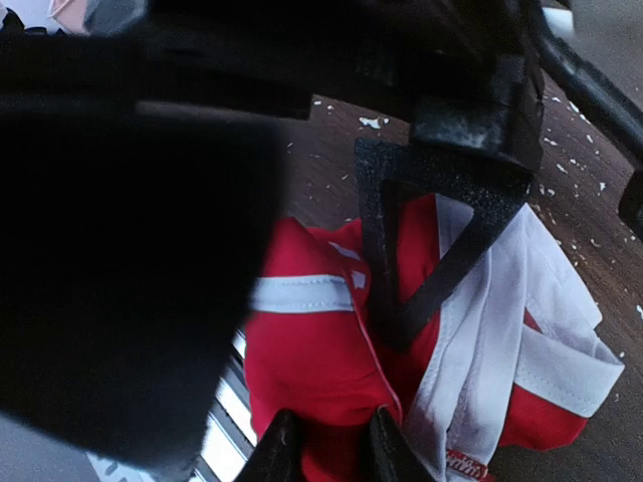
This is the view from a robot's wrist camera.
- Is the spot at pixel (400, 454) nearer to the camera than the spot at pixel (557, 332), or the other way round? Use a full sentence.
- Of the two, the spot at pixel (557, 332) and the spot at pixel (400, 454), the one nearest the camera is the spot at pixel (400, 454).
- how far away is the spot at pixel (395, 348) from the camera in this shot
Use a full sentence.
- Measured from the camera, the spot at pixel (395, 348) is 12.4 centimetres away.
- Can you tell if the spot at pixel (593, 215) is closer to the camera than the spot at pixel (512, 70)?
- No.
- distance from the spot at pixel (593, 215) to the spot at pixel (414, 291)? Reply in plain English.
- Straight-line distance, the spot at pixel (593, 215) to the spot at pixel (414, 291): 9.2 centimetres.
- Using depth, how far is the spot at pixel (512, 70) from the spot at pixel (290, 128)? Reply in plain English.
- Straight-line distance, the spot at pixel (512, 70) to the spot at pixel (290, 128): 13.7 centimetres.
- how far away is the spot at pixel (414, 291) from the camera in this shot
Use a full sentence.
- The spot at pixel (414, 291) sits 12.3 centimetres from the camera.
- what's the real distance the spot at pixel (400, 454) to the spot at pixel (557, 332)
Use a full sentence.
- A string stretched from the spot at pixel (400, 454) to the spot at pixel (557, 332) would measure 7.8 centimetres.
- What's the camera's distance to the spot at pixel (290, 128)? Use a full sentence.
- The spot at pixel (290, 128) appears at a camera distance of 17.5 centimetres.
